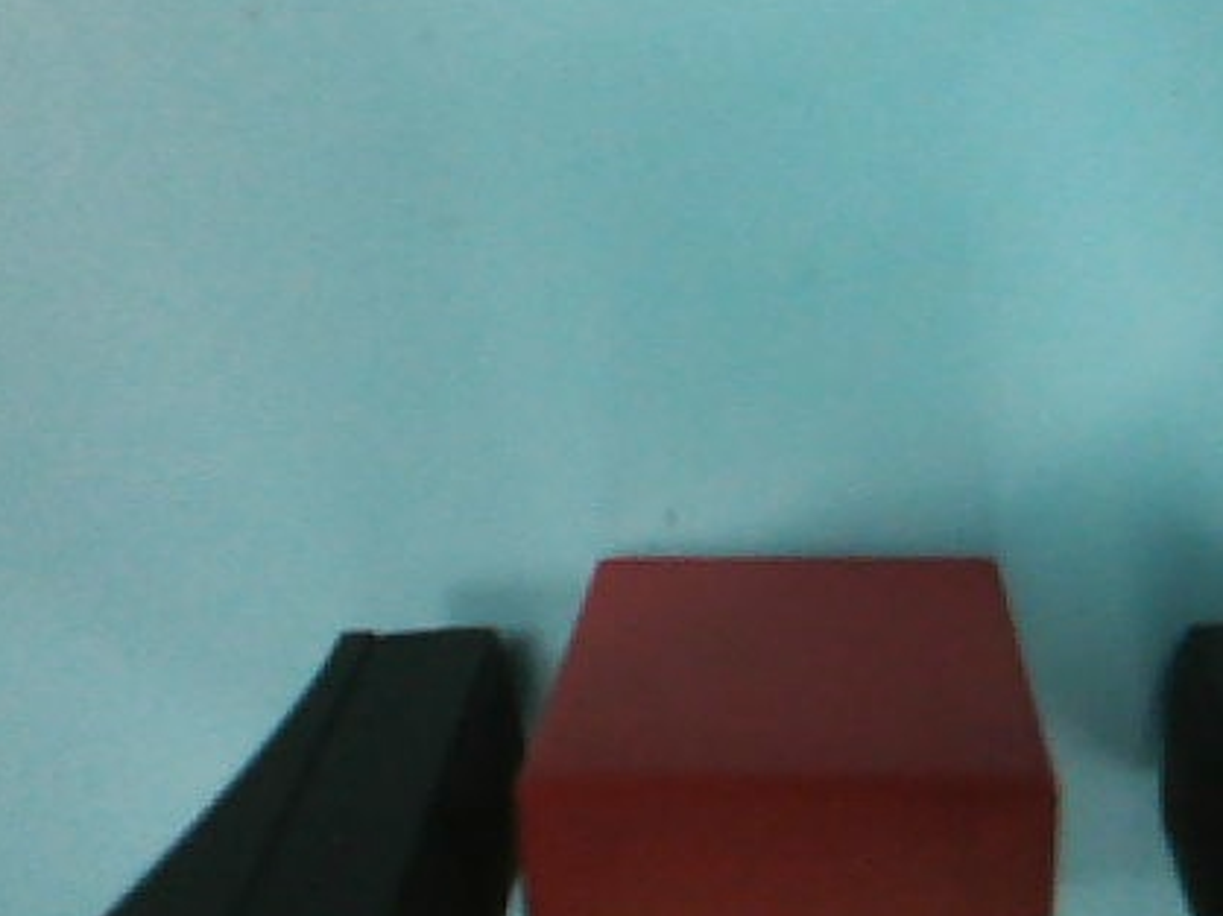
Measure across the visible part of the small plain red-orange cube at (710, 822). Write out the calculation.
Physical span ≈ 3.5 cm
Endpoints: (522, 822), (1057, 822)
Apparent span = 1057 − 522 = 535 px
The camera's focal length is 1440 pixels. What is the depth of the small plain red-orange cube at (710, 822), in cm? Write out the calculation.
Distance = focal length × physical span ÷ apparent span = 1440 × 3.5 ÷ 535 = 9.4 cm
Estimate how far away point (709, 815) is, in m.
0.096
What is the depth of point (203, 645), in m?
0.134
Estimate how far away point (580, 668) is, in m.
0.111
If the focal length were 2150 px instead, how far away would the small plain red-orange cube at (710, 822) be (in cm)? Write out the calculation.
Distance = focal length × physical span ÷ apparent span = 2150 × 3.5 ÷ 535 = 14.1 cm
